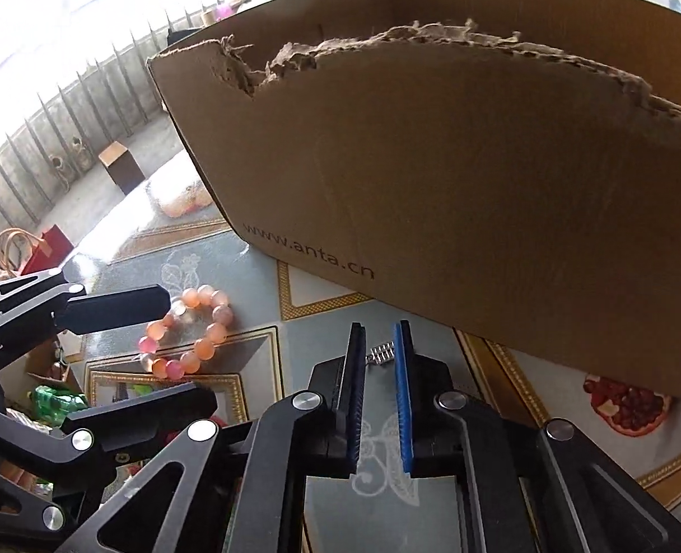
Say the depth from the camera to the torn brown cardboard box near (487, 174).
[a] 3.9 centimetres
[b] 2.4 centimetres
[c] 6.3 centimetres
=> c
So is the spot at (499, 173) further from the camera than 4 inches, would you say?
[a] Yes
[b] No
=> b
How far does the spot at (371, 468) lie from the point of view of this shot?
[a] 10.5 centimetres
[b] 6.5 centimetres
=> a
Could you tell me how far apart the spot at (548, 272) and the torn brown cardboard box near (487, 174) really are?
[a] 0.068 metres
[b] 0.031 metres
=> b
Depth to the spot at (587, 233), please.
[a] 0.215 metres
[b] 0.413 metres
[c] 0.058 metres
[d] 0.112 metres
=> c
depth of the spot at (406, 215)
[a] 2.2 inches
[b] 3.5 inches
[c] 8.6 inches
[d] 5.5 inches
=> b
